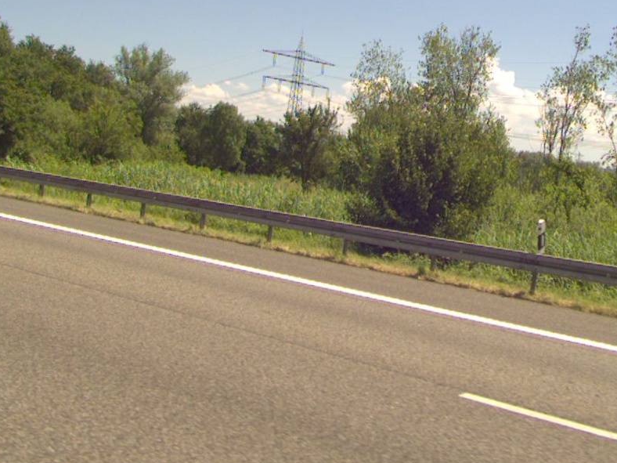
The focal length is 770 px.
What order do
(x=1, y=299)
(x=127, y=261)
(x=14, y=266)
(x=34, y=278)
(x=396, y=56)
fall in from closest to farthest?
(x=1, y=299) < (x=34, y=278) < (x=14, y=266) < (x=127, y=261) < (x=396, y=56)

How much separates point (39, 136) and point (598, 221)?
42813mm

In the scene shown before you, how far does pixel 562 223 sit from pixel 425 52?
2168cm

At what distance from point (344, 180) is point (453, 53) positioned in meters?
13.3

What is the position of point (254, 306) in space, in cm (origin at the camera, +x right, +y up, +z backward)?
(-61, -82, -907)

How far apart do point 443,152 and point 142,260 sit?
8.14 metres

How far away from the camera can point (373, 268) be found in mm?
14693

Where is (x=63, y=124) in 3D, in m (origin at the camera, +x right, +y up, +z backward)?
(-20.06, 8.66, -65.96)

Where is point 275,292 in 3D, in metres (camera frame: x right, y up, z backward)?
(-0.42, -0.77, -10.42)

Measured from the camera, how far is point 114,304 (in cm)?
821

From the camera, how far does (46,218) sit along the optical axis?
1703 centimetres

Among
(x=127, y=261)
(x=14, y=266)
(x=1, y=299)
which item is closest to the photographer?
(x=1, y=299)

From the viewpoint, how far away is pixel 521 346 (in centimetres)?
850

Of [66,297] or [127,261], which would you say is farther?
[127,261]

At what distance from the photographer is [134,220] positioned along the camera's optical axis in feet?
62.3

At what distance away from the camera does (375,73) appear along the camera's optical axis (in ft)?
147

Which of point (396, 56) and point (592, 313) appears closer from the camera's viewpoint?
point (592, 313)

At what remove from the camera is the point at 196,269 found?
38.5ft

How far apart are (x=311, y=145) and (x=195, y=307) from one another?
47.2 meters

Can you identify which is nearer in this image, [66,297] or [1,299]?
[1,299]

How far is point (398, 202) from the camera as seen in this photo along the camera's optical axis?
59.4 ft

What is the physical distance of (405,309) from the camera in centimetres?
1024

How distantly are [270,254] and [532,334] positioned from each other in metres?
6.99
